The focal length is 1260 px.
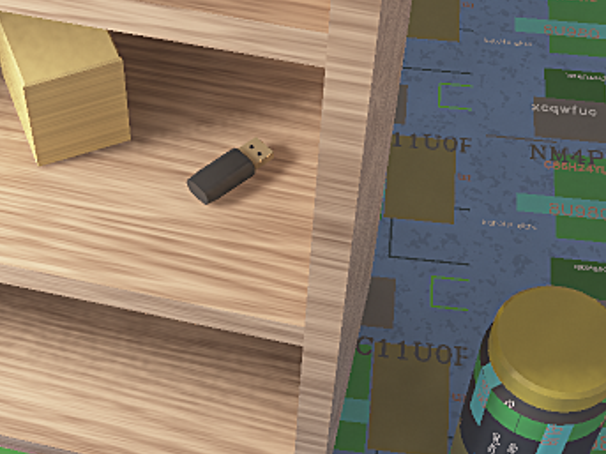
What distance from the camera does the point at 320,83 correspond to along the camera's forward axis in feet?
1.931

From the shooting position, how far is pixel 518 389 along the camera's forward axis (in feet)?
1.772

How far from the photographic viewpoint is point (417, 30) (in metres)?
0.866

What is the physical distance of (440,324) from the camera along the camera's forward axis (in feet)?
2.373

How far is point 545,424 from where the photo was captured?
0.546 m

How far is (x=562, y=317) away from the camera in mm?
555
